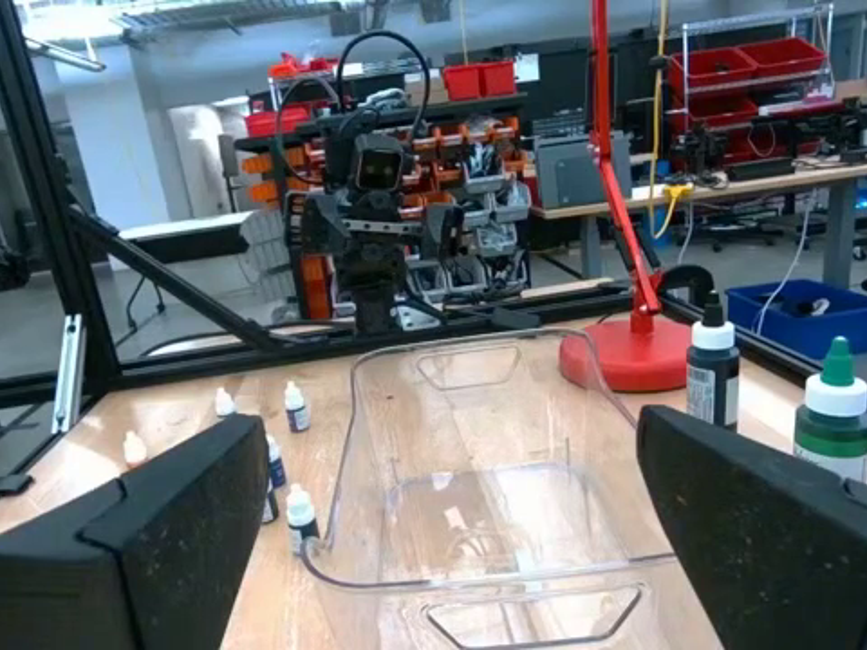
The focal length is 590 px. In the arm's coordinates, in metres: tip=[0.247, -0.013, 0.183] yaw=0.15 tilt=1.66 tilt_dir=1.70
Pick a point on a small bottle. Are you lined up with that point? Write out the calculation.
Small bottle: pixel (833, 417)
Spot straight below the gripper: below the picture
Error right in the picture: about 0.209 m
Error up in the picture: about 0.185 m
Picture right, in the arm's axes = (cos(yaw), sin(yaw)) = (cos(0.15), sin(0.15)) = (0.989, 0.149)
Picture up, in the arm's axes = (-sin(yaw), cos(yaw)) = (-0.149, 0.989)
Move = error right * picture right + error up * picture up = 0.209 * (0.989, 0.149) + 0.185 * (-0.149, 0.989) = (0.179, 0.214) m
New position = tip + move = (0.247, -0.013) + (0.179, 0.214) = (0.426, 0.201) m
Distance to move = sqrt(0.179^2 + 0.214^2) = 0.279 m
Lined up (within 0.02 m)? 0.279 >= 0.02, so no
